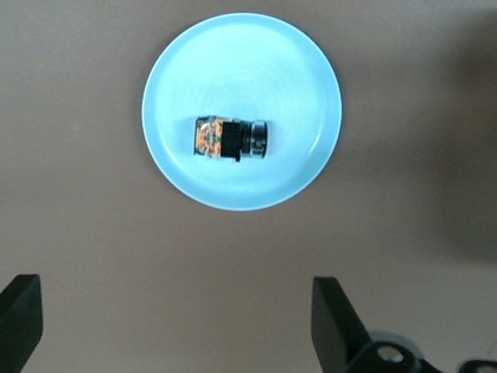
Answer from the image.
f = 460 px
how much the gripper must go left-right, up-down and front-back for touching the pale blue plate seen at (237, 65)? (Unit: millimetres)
40mm to the right, then 96mm up, then 281mm forward.
